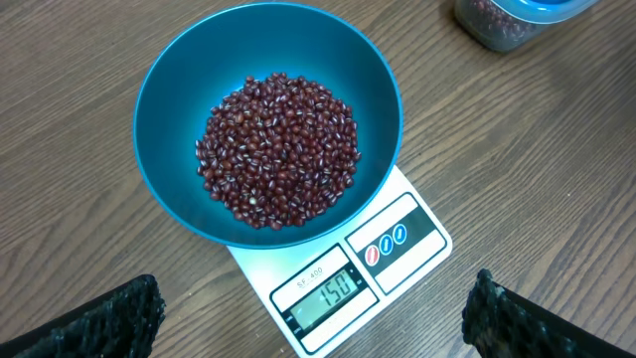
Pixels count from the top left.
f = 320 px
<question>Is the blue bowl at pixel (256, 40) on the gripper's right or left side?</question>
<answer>Left</answer>
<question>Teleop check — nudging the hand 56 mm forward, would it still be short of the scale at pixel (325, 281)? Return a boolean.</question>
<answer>True</answer>
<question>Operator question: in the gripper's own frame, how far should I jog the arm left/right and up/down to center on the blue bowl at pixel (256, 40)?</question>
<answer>Left: 47 mm; up: 60 mm</answer>
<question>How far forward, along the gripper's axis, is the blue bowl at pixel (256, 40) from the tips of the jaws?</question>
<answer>196 mm</answer>
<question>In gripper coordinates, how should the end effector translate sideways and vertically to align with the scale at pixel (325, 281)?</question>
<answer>Right: 6 mm; down: 112 mm</answer>
